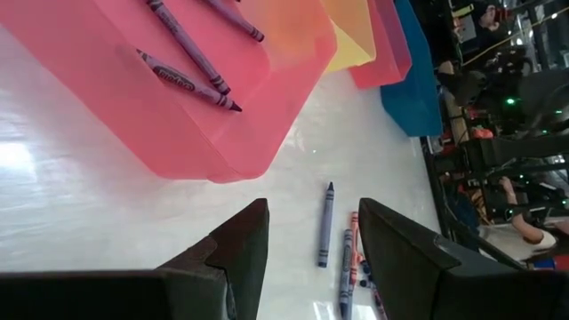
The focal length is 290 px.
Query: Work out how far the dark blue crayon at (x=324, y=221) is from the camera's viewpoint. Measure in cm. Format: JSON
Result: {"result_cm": 30.4}
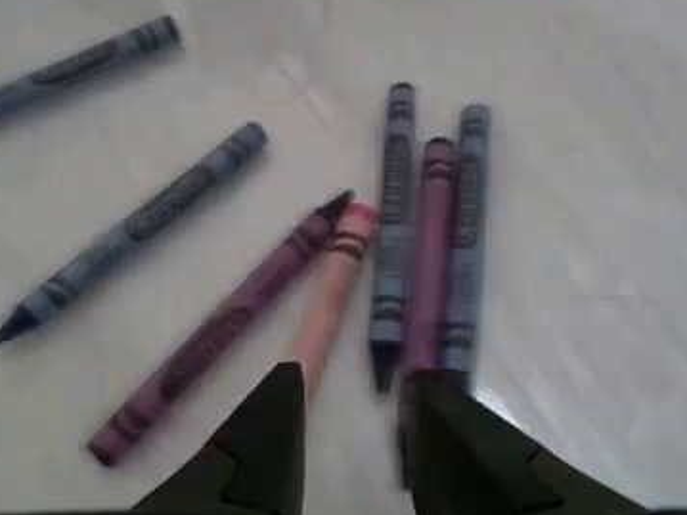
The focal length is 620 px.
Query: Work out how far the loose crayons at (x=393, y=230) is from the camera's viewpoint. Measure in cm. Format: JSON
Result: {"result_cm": 16.2}
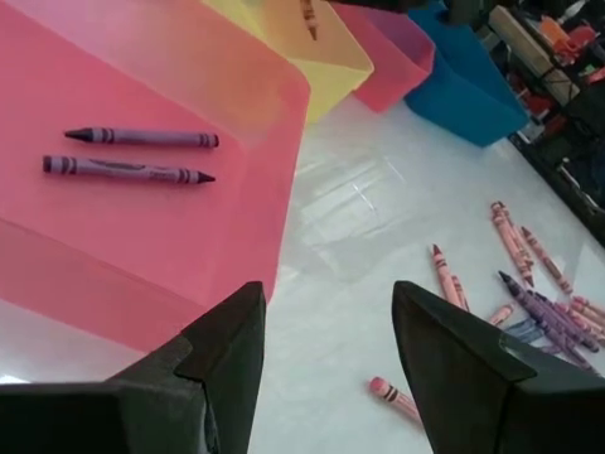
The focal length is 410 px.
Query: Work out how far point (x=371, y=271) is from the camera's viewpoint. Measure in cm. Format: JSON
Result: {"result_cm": 30.3}
